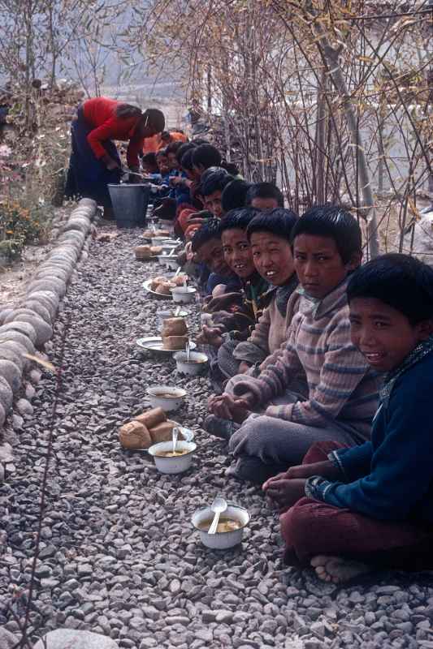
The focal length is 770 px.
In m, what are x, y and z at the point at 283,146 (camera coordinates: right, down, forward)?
(0.40, -1.06, 4.60)

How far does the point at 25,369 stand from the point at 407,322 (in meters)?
2.45

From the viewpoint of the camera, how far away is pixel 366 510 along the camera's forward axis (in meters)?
2.09

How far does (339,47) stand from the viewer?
3.26m

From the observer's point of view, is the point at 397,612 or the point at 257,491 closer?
the point at 397,612

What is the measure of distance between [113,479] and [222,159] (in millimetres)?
3952

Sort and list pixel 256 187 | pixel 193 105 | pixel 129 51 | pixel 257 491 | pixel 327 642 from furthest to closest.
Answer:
1. pixel 193 105
2. pixel 129 51
3. pixel 256 187
4. pixel 257 491
5. pixel 327 642

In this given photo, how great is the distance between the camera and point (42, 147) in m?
9.63

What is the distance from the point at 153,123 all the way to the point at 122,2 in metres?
4.43

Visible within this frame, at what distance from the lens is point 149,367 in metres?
4.24

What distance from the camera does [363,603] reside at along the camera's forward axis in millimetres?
2068

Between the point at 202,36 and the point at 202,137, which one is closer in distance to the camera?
the point at 202,36

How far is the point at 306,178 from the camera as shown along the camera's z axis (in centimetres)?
425

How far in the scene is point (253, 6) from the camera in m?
4.82

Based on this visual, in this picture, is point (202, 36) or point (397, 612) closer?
point (397, 612)

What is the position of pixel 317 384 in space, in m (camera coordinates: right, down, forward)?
(0.35, 0.21, 2.70)

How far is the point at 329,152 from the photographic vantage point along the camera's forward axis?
3701 mm

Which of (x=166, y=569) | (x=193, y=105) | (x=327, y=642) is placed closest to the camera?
(x=327, y=642)

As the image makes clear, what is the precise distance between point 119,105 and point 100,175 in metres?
0.95

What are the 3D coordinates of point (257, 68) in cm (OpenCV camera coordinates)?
(28, -177, 533)

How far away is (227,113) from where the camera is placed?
630 centimetres

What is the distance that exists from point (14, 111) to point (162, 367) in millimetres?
6397

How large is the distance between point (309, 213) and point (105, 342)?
2.46 meters
